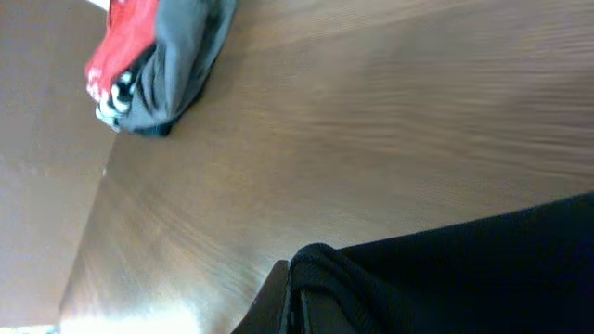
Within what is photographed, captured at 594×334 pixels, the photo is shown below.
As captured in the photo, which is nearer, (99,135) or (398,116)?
(398,116)

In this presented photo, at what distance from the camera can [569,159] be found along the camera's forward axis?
0.146 metres

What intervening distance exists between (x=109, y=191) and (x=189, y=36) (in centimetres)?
50.1

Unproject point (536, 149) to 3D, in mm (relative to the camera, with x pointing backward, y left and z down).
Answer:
(-156, -127, -8)

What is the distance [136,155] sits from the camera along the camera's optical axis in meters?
0.641

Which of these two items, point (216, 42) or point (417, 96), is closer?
point (417, 96)

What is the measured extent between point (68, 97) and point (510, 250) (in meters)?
0.925

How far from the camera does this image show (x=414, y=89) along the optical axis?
8.49 inches

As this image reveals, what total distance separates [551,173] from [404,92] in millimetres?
104

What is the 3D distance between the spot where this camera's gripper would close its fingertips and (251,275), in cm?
20.9

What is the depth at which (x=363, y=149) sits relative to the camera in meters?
0.234

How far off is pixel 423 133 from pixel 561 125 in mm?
70

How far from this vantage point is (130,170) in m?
0.646

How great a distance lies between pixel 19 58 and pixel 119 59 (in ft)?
1.329

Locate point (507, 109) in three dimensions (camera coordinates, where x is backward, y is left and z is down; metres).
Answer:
(-0.170, -0.121, -0.032)

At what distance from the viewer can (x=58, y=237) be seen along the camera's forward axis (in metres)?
0.777

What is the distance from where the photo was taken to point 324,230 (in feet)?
0.790

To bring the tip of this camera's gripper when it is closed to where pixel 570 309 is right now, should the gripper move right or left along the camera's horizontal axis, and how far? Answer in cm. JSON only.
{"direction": "right", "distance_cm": 11.6}

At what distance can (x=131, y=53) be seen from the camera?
47.4 centimetres

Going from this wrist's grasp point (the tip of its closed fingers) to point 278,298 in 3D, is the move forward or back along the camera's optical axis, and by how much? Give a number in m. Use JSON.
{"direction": "back", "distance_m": 0.028}

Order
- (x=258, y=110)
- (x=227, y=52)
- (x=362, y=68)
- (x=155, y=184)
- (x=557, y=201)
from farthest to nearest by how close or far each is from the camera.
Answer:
(x=155, y=184) → (x=227, y=52) → (x=258, y=110) → (x=362, y=68) → (x=557, y=201)

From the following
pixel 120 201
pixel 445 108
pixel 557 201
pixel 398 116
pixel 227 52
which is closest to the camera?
pixel 557 201

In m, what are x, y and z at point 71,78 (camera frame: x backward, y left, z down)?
(-0.741, 0.555, -0.218)

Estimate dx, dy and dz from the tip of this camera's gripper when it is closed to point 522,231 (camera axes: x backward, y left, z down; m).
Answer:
(-0.036, -0.100, -0.006)

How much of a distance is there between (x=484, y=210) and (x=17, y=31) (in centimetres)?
94.2

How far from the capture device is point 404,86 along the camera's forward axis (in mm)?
222

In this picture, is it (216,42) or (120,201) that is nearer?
(216,42)
